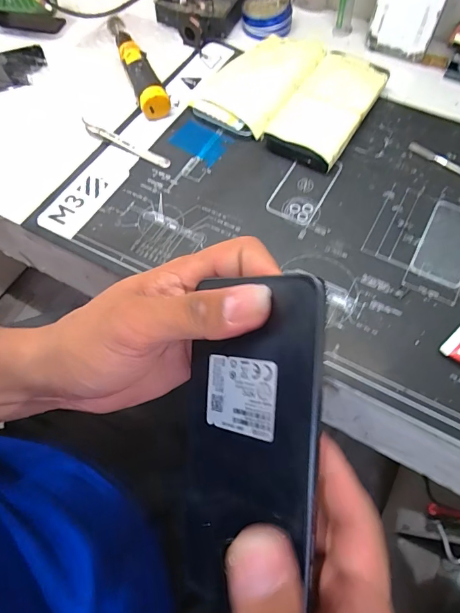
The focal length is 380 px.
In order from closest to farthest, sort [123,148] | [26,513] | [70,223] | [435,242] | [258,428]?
[258,428] < [26,513] < [435,242] < [70,223] < [123,148]

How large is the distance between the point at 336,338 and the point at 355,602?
0.617 ft

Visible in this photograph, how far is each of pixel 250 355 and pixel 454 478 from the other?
0.891 feet

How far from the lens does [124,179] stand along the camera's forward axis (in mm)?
400

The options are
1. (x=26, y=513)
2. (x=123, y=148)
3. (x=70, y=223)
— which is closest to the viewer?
(x=26, y=513)

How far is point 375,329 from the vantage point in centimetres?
30.3

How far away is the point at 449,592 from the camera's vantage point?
77.3cm

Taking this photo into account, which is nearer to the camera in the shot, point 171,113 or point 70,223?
point 70,223

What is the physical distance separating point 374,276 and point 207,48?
0.357 m

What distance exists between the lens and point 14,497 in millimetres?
268

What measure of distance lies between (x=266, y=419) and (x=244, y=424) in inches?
0.51

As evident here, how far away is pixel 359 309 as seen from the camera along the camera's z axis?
0.312 metres

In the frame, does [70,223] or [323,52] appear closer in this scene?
[70,223]

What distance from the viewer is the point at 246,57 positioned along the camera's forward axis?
0.461 meters

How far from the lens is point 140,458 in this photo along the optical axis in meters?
0.387

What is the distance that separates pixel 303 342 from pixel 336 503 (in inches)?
2.92

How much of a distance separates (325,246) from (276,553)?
0.270 metres

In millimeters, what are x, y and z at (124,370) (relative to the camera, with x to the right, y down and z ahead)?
(-49, 31, 183)

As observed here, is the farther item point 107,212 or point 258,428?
point 107,212

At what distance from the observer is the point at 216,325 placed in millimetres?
170

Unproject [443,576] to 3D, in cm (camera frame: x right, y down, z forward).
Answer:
(49.7, 62.9, 80.9)

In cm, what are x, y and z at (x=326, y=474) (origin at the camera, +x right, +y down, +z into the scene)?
(4.4, 7.6, 16.3)

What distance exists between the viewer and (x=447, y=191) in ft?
1.186
